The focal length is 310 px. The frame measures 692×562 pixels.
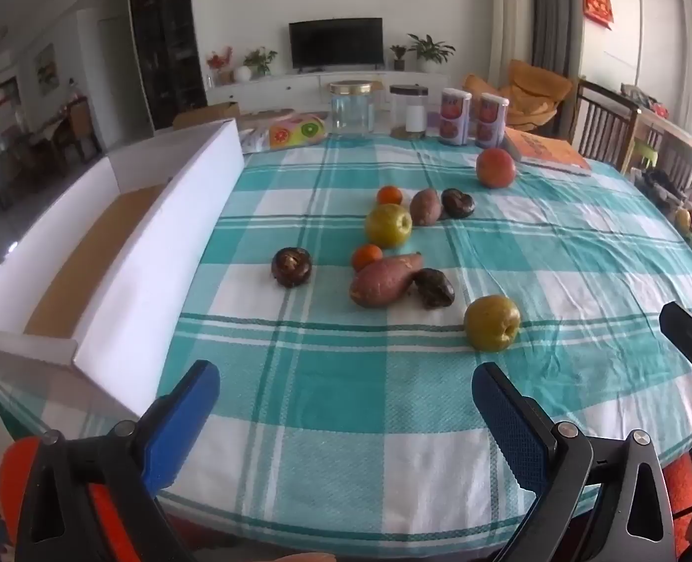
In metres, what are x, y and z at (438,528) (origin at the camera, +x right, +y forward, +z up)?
(0.061, 0.146, -0.163)

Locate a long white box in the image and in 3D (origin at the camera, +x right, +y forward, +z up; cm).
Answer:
[149, 266], at (-17.2, 22.8, 1.2)

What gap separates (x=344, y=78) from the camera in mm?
2344

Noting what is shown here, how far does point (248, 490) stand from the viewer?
0.170 metres

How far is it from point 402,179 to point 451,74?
2758 mm

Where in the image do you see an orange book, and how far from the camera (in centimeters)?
(548, 151), 53.0 centimeters

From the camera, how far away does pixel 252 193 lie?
45.4cm

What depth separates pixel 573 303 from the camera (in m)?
0.271

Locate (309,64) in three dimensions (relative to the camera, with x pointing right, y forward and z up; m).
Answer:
(-0.348, 2.378, 2.067)

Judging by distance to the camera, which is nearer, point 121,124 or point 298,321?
point 298,321

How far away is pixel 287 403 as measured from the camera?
0.220 m

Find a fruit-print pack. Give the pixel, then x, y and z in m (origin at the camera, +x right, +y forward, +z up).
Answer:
(296, 131), at (-0.101, 0.572, 0.308)

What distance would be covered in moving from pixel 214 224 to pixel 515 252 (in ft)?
1.295

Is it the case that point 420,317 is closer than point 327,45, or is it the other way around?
point 420,317

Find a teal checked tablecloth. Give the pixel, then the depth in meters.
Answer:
(348, 393), 0.225 meters

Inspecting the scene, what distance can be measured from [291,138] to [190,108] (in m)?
3.006

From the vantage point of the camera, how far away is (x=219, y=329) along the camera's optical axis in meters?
0.272

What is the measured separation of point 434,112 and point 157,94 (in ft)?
11.176

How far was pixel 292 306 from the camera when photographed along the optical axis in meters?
0.291

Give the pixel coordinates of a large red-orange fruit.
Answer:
(496, 167)

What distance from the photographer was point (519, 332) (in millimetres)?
252

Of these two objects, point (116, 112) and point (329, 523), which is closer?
point (329, 523)
